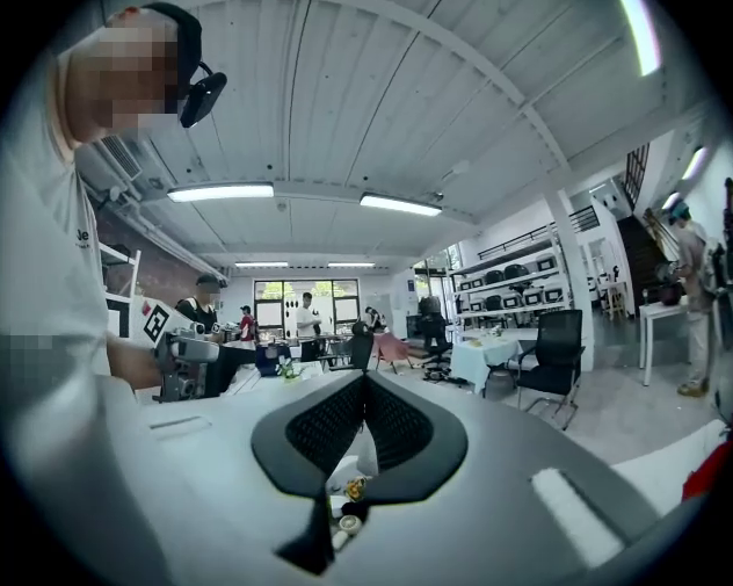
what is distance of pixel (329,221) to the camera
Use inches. The depth is 114.7 in.
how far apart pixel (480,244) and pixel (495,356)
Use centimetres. Estimated: 709.9 cm.
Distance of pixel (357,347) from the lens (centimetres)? 193.1 cm.
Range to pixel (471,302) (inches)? About 117.4 in from the camera.
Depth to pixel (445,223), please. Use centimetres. Pixel (445,223) sits about 324.6 cm away.
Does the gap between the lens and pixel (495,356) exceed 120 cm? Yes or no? yes
